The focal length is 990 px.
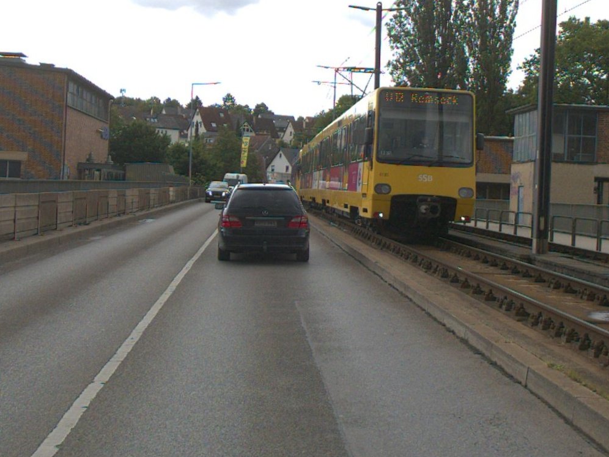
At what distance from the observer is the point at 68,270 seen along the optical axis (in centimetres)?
1693

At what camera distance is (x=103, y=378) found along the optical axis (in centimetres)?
787

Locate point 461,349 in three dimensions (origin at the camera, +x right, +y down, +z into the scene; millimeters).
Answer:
(1488, 1085, 9444)

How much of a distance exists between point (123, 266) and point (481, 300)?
7.36m

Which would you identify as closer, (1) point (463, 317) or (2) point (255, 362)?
(2) point (255, 362)

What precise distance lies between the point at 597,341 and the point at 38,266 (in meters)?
11.4

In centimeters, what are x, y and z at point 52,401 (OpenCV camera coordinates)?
(-177, 116, 697)

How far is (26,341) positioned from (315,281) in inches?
271

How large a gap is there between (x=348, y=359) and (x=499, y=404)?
6.99ft

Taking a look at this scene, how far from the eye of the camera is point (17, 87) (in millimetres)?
71207

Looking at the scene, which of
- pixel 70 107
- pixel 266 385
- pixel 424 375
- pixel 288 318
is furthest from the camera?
pixel 70 107

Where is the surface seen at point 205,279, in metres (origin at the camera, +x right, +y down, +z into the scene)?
(-1.59, 0.78, 15.89)

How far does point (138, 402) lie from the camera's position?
7057 millimetres

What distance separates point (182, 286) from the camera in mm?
14752

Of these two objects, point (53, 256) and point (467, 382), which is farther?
point (53, 256)

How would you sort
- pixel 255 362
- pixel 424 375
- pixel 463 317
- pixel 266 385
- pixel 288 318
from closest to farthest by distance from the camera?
pixel 266 385, pixel 424 375, pixel 255 362, pixel 463 317, pixel 288 318

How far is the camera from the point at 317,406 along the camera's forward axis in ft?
23.1

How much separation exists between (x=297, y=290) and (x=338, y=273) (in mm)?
2795

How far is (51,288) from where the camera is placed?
46.2 feet

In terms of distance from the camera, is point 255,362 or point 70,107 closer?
point 255,362

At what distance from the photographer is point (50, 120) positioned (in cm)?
7144

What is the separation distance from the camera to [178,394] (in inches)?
289

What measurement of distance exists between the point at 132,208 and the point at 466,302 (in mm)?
27865
